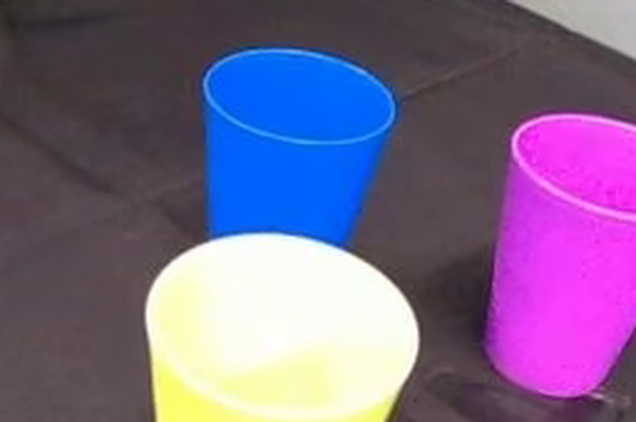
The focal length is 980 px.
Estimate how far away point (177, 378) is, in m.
0.21
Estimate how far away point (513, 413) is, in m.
0.33
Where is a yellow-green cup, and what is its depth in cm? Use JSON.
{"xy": [286, 343], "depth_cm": 26.6}
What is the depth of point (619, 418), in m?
0.33
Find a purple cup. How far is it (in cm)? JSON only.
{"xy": [604, 266], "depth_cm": 29.5}
